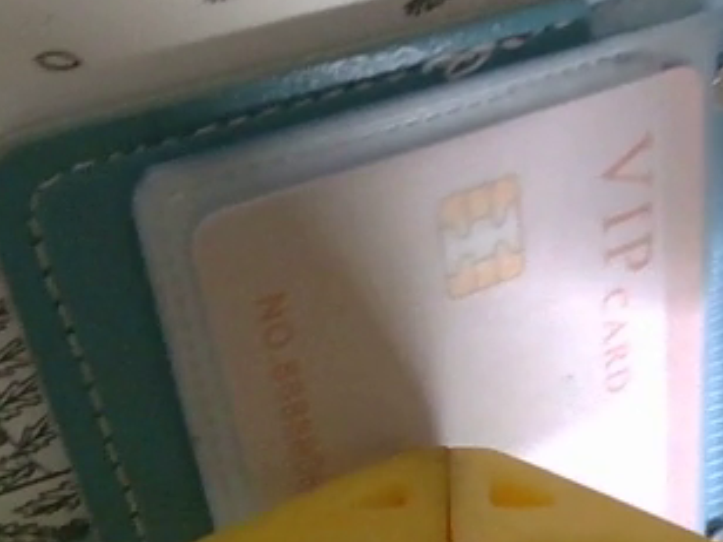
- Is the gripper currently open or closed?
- The gripper is closed, as its two yellow fingertips meet.
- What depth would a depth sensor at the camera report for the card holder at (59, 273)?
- About 80 millimeters
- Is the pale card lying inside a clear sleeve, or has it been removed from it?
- The pale card is inside the clear sleeve.
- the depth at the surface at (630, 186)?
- About 93 millimeters
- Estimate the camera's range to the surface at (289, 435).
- About 91 millimeters
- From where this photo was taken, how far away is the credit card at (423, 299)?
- About 89 millimeters
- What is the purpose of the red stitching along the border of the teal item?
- The stitching along the border of the teal item is pale, not red.
